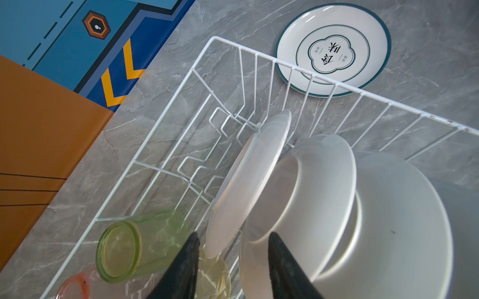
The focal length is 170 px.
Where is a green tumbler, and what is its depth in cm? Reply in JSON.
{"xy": [140, 244], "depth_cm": 20.0}
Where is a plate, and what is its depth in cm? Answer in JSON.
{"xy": [335, 40], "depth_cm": 30.0}
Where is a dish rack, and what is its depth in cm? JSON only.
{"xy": [243, 118], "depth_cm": 32.1}
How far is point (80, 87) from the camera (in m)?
0.37
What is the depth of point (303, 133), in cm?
28.5
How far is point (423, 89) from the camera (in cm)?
25.6
